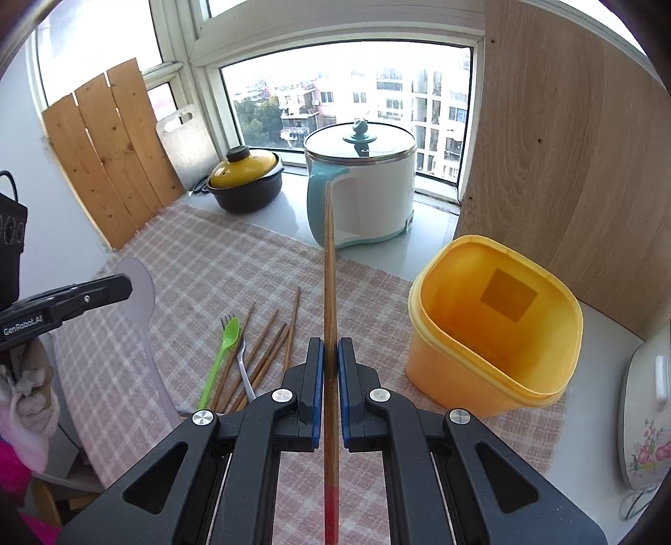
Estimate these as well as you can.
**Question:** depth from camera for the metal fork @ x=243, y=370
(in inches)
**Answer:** I'd estimate 11.1 in.

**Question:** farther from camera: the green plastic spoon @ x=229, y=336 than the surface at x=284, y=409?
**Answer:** yes

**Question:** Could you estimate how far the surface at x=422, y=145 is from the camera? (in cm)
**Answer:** Roughly 44.0 cm from the viewpoint.

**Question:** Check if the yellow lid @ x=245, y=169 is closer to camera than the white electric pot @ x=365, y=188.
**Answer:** no

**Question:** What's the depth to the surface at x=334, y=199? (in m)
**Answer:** About 0.327 m from the camera.

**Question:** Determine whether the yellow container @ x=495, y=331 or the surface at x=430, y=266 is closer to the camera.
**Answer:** The surface at x=430, y=266, it seems.

